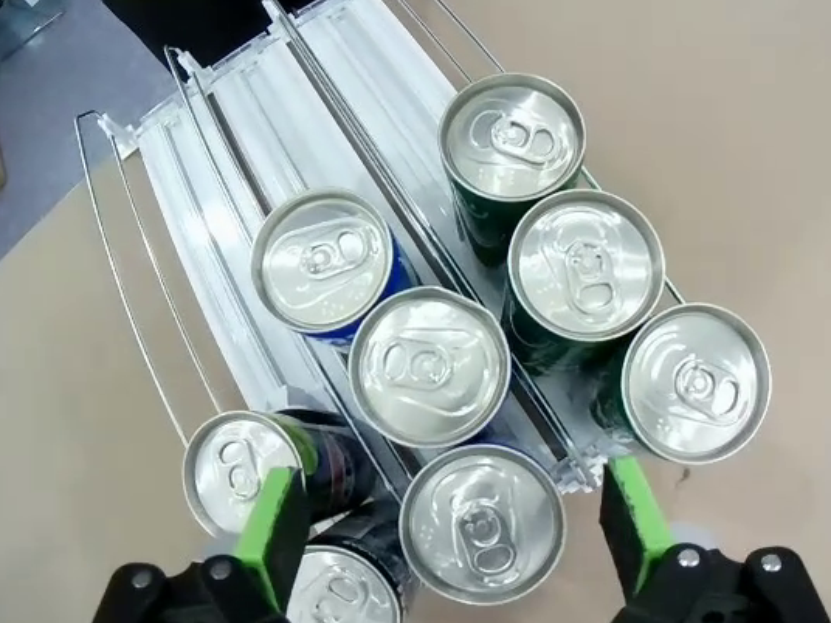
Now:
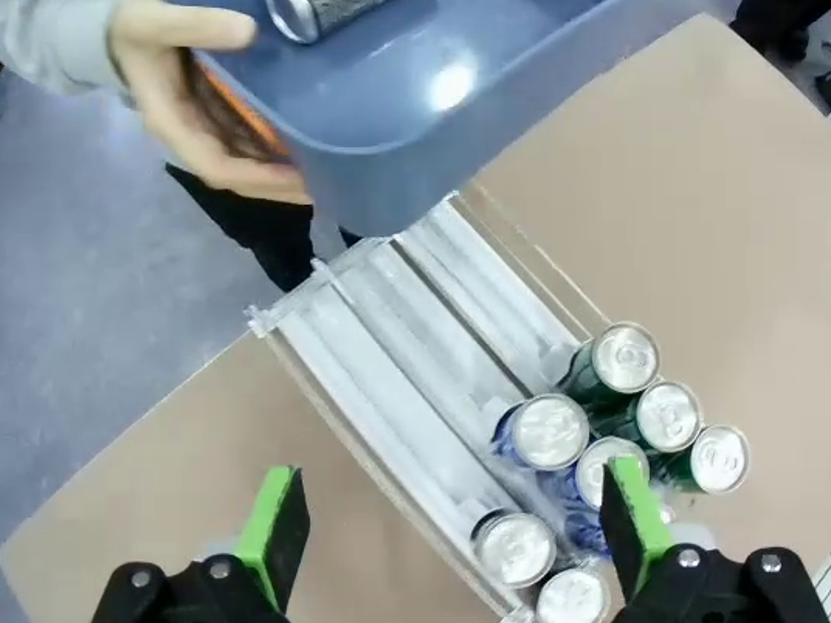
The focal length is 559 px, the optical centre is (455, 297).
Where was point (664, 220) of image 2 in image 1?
[694, 35]
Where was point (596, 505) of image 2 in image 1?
[378, 425]
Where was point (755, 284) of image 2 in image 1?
out of view
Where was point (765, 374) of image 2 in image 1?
out of view
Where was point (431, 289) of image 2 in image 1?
[323, 95]
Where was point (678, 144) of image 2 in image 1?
out of view
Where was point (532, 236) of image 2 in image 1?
[484, 35]
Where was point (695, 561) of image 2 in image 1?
on the gripper
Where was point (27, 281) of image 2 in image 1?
[67, 167]
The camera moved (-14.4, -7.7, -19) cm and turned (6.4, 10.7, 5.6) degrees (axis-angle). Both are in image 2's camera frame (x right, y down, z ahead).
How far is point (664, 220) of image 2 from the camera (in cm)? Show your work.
Same point in image 1: (694, 35)
Lens distortion: too large to triangulate
Estimated depth: about 58.4 cm
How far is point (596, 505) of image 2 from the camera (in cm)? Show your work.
Same point in image 1: (378, 425)
Lens distortion: too large to triangulate
Estimated depth: about 34.8 cm
